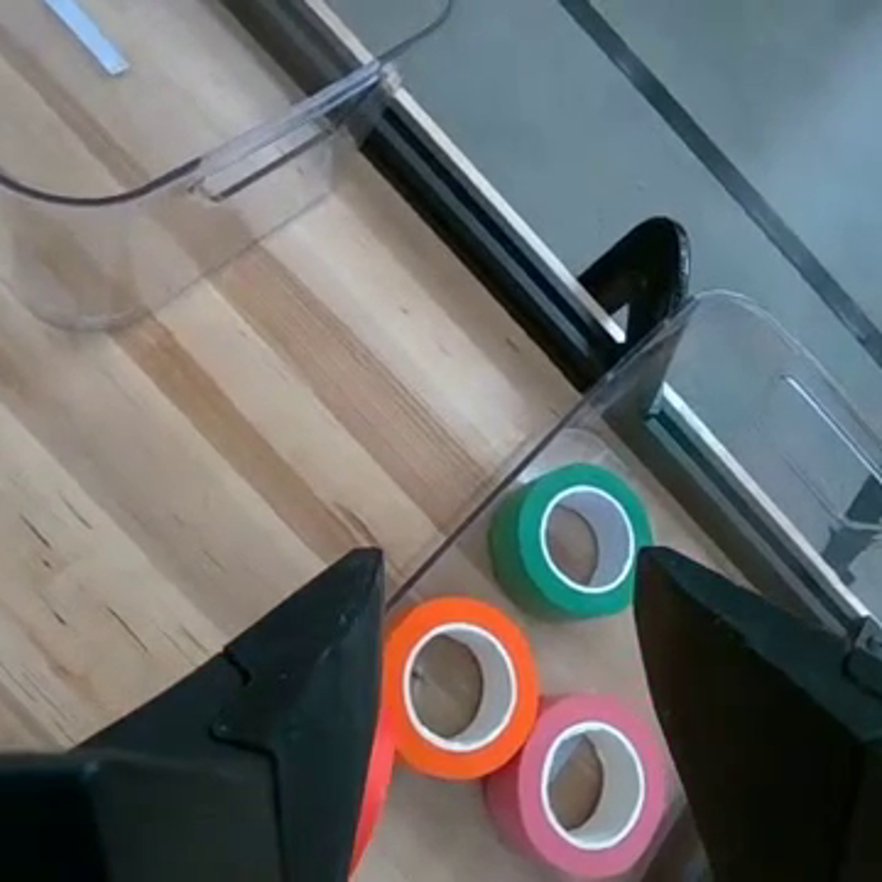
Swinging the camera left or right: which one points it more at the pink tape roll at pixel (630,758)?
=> Right
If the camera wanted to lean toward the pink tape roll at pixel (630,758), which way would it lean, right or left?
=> Right
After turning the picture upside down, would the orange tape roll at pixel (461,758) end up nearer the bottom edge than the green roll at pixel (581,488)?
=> No
